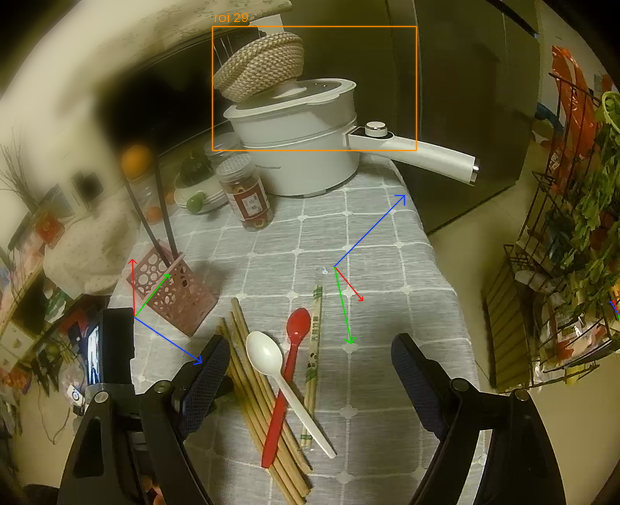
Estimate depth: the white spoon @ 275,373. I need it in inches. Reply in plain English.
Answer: The camera is separated from the white spoon @ 275,373 by 9.1 in.
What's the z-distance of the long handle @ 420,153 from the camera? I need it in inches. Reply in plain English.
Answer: The distance between the lens and the long handle @ 420,153 is 10.8 in.
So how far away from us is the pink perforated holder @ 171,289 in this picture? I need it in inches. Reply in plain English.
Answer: In this image, the depth of the pink perforated holder @ 171,289 is roughly 9.4 in.
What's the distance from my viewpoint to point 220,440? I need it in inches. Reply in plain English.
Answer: The range from the camera to point 220,440 is 7.9 in.
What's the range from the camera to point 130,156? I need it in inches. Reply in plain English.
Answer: Point 130,156 has a depth from the camera of 13.6 in.
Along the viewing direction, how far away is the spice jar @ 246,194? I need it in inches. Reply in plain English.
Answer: The depth of the spice jar @ 246,194 is 12.8 in.
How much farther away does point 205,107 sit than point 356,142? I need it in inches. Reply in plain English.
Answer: Measured from the camera, point 205,107 sits behind point 356,142 by 4.1 in.
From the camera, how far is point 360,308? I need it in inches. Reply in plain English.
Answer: Along the camera's viewing axis, point 360,308 is 10.6 in out.
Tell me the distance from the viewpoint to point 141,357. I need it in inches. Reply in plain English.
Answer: The image puts point 141,357 at a depth of 10.8 in.
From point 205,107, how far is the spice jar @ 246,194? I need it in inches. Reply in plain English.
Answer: From point 205,107 to the spice jar @ 246,194 it is 13.3 in.
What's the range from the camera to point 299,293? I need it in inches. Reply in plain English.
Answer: From where the picture was taken, point 299,293 is about 11.7 in away.
